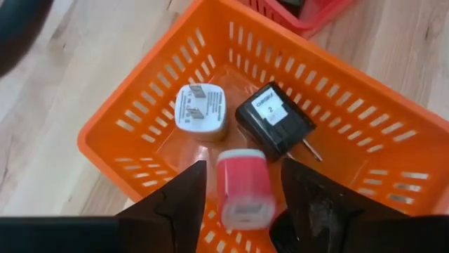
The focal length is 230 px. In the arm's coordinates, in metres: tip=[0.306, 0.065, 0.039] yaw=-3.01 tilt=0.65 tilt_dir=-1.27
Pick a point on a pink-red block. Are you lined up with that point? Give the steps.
Pink-red block: pixel (242, 186)
Spot straight below the gripper: (247, 170)
Offset right in the picture ≈ -0.002 m
Offset up in the picture ≈ -0.008 m
Picture right, in the arm's axes = (cos(yaw), sin(yaw)) = (cos(-3.01), sin(-3.01)) = (-0.991, -0.131)
Picture up, in the arm's axes = (-sin(yaw), cos(yaw)) = (0.131, -0.991)
Move = offset right · picture right + offset up · picture up = -0.002 · (-0.991, -0.131) + (-0.008) · (0.131, -0.991) = (0.001, 0.008) m
New position = tip + move = (0.306, 0.065) + (0.001, 0.008) = (0.307, 0.073) m
Distance to move = √(0.001² + 0.008²) = 0.008 m
Lined up (within 0.02 m)? 0.008 < 0.02, so yes
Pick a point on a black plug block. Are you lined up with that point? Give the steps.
Black plug block: pixel (273, 123)
Spot straight below the gripper: (247, 170)
Offset right in the picture ≈ 0.016 m
Offset up in the picture ≈ 0.028 m
Picture right, in the arm's axes = (cos(yaw), sin(yaw)) = (cos(-3.01), sin(-3.01)) = (-0.991, -0.131)
Picture up, in the arm's axes = (-sin(yaw), cos(yaw)) = (0.131, -0.991)
Move = offset right · picture right + offset up · picture up = 0.016 · (-0.991, -0.131) + 0.028 · (0.131, -0.991) = (-0.012, -0.030) m
New position = tip + move = (0.306, 0.065) + (-0.012, -0.030) = (0.294, 0.035) m
Distance to move = √((-0.012)² + (-0.030)²) = 0.032 m
Lined up (within 0.02 m)? 0.032 ≥ 0.02, so no
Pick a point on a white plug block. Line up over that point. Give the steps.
White plug block: pixel (200, 109)
Spot straight below the gripper: (247, 170)
Offset right in the picture ≈ -0.027 m
Offset up in the picture ≈ 0.038 m
Picture right, in the arm's axes = (cos(yaw), sin(yaw)) = (cos(-3.01), sin(-3.01)) = (-0.991, -0.131)
Picture up, in the arm's axes = (-sin(yaw), cos(yaw)) = (0.131, -0.991)
Move = offset right · picture right + offset up · picture up = -0.027 · (-0.991, -0.131) + 0.038 · (0.131, -0.991) = (0.032, -0.034) m
New position = tip + move = (0.306, 0.065) + (0.032, -0.034) = (0.338, 0.031) m
Distance to move = √(0.032² + (-0.034)²) = 0.047 m
Lined up to begin with (within 0.02 m)? 0.047 ≥ 0.02, so no
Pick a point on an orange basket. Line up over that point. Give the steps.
Orange basket: pixel (140, 105)
Spot straight below the gripper: (247, 170)
Offset right in the picture ≈ -0.062 m
Offset up in the picture ≈ 0.039 m
Picture right, in the arm's axes = (cos(yaw), sin(yaw)) = (cos(-3.01), sin(-3.01)) = (-0.991, -0.131)
Picture up, in the arm's axes = (-sin(yaw), cos(yaw)) = (0.131, -0.991)
Move = offset right · picture right + offset up · picture up = -0.062 · (-0.991, -0.131) + 0.039 · (0.131, -0.991) = (0.067, -0.031) m
New position = tip + move = (0.306, 0.065) + (0.067, -0.031) = (0.373, 0.034) m
Distance to move = √(0.067² + (-0.031)²) = 0.074 m
Lined up to begin with (within 0.02 m)? 0.074 ≥ 0.02, so no
